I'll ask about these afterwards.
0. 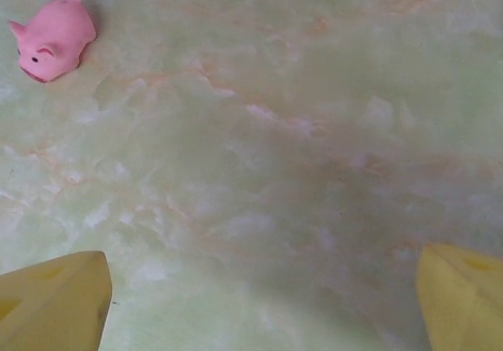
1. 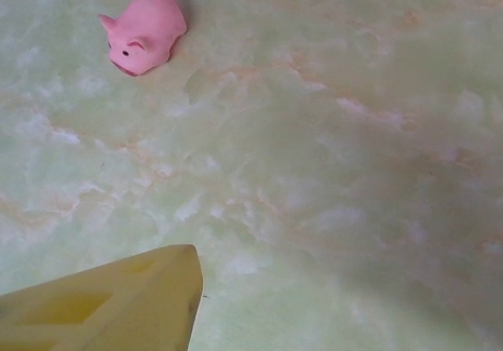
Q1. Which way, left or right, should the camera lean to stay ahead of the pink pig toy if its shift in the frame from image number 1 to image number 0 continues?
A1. left

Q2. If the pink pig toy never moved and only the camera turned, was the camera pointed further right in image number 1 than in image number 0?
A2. no

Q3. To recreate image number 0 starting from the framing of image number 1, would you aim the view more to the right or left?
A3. right

